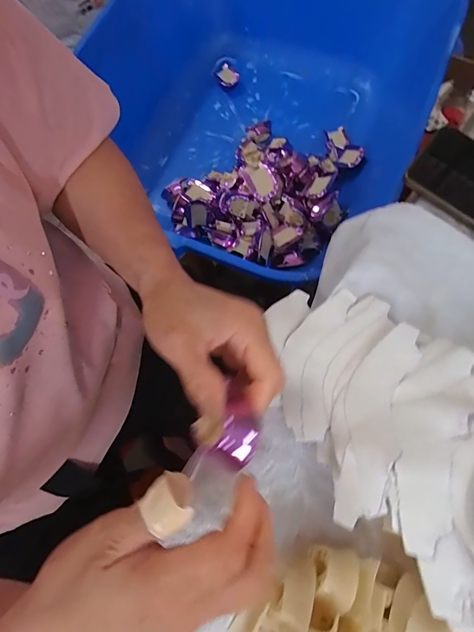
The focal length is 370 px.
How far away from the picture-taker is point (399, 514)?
0.216 meters

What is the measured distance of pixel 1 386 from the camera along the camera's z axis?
0.761 ft

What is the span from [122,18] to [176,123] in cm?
19.0

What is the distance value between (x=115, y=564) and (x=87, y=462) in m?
0.228

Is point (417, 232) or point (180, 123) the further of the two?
point (180, 123)

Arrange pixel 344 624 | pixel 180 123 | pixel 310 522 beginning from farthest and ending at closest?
pixel 180 123, pixel 310 522, pixel 344 624

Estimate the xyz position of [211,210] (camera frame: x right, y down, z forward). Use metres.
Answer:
(-0.039, -0.166, 0.575)

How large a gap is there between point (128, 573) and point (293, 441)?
0.158 meters

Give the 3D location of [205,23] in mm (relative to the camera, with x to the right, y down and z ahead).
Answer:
(-59, -551, 691)

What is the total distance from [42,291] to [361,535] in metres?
0.283

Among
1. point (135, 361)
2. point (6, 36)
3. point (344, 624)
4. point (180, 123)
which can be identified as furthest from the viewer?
point (180, 123)

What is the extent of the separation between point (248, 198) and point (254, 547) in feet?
1.531

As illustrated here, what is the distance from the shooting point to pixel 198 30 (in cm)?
69.1

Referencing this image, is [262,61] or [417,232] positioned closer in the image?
[417,232]

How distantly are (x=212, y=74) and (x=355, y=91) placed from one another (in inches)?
10.92

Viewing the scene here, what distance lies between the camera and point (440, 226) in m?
0.332

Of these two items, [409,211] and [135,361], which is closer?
[409,211]

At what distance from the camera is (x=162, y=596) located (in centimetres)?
15.7

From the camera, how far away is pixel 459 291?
1.046 ft

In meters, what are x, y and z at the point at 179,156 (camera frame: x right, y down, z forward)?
(-0.108, -0.300, 0.688)

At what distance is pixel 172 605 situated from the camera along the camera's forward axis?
0.158 metres

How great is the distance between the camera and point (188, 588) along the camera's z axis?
0.522 ft

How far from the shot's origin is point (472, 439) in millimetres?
223
